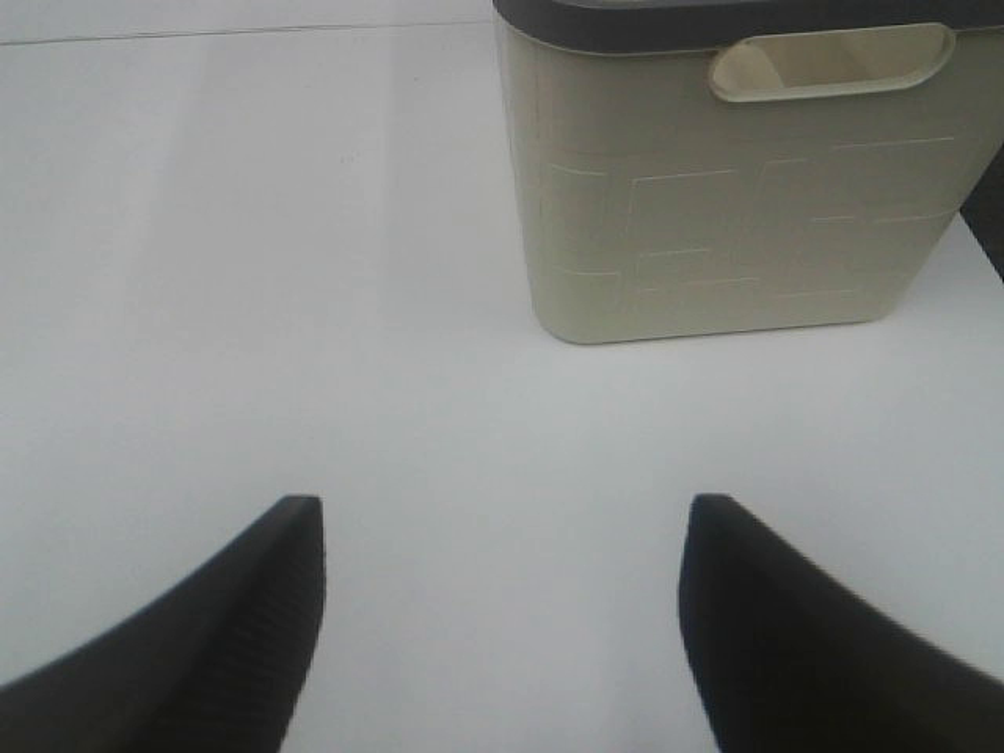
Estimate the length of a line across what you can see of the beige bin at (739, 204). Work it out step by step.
Physical size ≈ 20.4 cm
Edges: (515, 172), (982, 172)
Apparent size = 982 - 515 = 467 px
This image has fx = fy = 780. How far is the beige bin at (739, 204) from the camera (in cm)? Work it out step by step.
Depth = focal length * physical size / apparent size = 780 * 20.4 / 467 = 34.1 cm
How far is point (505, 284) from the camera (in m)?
0.481
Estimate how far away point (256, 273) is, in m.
0.489
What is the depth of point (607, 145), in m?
0.322
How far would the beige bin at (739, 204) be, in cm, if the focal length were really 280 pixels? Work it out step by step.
Depth = focal length * physical size / apparent size = 280 * 20.4 / 467 = 12.2 cm
